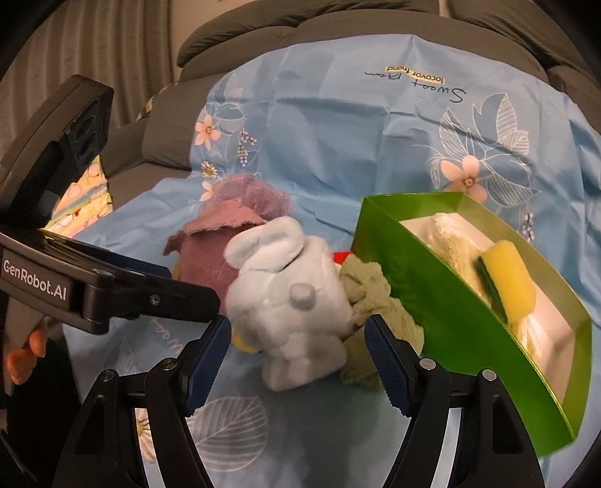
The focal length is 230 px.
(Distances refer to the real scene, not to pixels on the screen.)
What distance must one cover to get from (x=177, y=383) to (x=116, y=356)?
180 mm

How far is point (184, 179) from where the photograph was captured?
0.520 metres

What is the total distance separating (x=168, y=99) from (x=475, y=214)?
3.414 feet

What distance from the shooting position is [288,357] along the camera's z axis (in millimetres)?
153

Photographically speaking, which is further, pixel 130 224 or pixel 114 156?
pixel 114 156

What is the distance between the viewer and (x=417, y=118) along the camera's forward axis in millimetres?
261

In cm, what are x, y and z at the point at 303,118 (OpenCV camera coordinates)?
(0.9, -25.7, 37.6)

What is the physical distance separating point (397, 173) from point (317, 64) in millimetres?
268

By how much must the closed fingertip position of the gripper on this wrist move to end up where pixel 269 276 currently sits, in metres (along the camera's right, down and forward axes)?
(-0.021, -0.023, 0.030)

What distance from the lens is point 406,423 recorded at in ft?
0.404

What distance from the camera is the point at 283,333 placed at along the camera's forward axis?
15.1cm

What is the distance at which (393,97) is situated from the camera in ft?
0.894

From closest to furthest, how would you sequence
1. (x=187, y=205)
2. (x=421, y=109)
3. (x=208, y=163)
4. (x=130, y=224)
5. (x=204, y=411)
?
1. (x=204, y=411)
2. (x=421, y=109)
3. (x=130, y=224)
4. (x=187, y=205)
5. (x=208, y=163)

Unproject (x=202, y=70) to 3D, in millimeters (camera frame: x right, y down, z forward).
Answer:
(-378, -727, 627)

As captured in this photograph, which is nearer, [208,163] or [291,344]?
[291,344]

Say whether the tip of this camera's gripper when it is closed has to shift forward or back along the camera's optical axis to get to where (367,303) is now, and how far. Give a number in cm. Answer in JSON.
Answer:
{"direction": "forward", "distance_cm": 2.1}

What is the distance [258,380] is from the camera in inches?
6.33

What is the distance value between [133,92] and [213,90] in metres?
1.151

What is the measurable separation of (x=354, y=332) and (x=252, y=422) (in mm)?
100

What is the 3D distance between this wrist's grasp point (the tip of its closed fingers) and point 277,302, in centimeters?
2.4

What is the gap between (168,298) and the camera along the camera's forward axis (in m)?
0.084

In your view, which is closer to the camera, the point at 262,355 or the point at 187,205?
the point at 262,355

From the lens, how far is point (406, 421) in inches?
4.92

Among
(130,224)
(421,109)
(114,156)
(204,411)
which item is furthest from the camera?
(114,156)

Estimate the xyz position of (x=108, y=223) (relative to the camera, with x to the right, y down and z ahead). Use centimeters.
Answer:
(-40.3, -7.1, 36.4)

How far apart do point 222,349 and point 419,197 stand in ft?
0.769

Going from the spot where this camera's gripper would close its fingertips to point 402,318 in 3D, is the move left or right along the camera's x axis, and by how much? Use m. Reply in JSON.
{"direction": "right", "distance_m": 0.069}
